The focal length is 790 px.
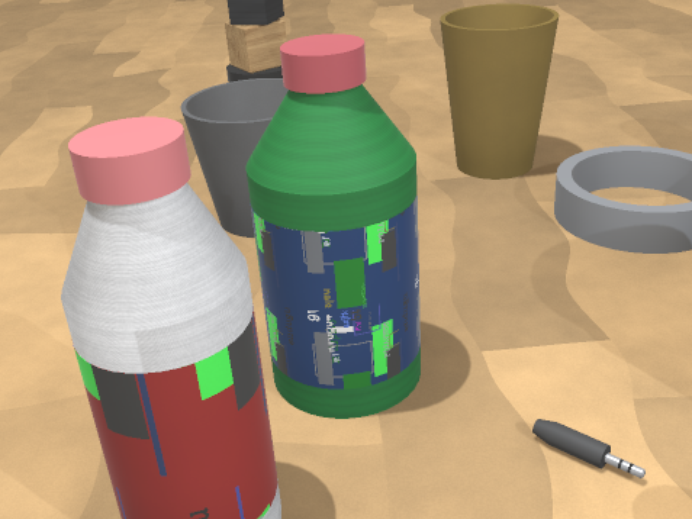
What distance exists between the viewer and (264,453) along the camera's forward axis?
250mm

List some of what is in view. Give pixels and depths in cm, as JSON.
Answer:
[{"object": "block", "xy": [256, 2], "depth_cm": 58.5}, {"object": "bottle", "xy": [170, 357], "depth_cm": 21.0}, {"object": "plug", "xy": [582, 447], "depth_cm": 28.5}]

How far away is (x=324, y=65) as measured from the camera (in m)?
0.26

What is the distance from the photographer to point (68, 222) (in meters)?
0.49

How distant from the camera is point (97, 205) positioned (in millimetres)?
204

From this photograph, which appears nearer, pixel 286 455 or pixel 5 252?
pixel 286 455

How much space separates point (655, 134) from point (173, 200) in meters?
0.45

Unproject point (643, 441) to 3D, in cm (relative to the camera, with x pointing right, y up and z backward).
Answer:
(11.1, -6.8, -29.7)

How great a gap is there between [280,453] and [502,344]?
11.4 cm

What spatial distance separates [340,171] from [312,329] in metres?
0.07

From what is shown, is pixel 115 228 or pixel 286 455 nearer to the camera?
pixel 115 228

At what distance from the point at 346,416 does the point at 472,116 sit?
0.801 feet

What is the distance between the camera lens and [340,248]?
279mm

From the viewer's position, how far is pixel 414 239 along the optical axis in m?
0.30

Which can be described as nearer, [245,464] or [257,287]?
[245,464]

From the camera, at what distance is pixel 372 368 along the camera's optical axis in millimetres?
308

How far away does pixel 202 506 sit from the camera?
0.24m

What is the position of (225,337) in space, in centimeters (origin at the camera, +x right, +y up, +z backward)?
(-3.3, -2.2, -21.8)
